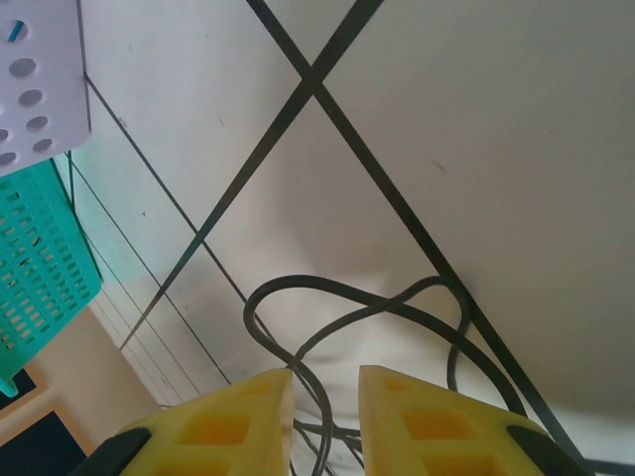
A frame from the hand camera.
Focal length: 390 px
<question>How far is pixel (x=298, y=377) from pixel (x=331, y=439) in centimeters?</question>
<answer>3.5</answer>
<question>what depth is pixel (x=298, y=377) at
(in centimeters)</question>
<answer>16.6</answer>
<question>For this image, determine the depth of pixel (x=100, y=159). (in centimeters)</question>
<answer>20.1</answer>
<question>Pixel (x=432, y=437) and pixel (x=368, y=232): which is further from the camera?</question>
<answer>pixel (x=368, y=232)</answer>
<question>Say which is nearer to the lens: pixel (x=104, y=339) or pixel (x=331, y=439).</question>
<answer>pixel (x=331, y=439)</answer>
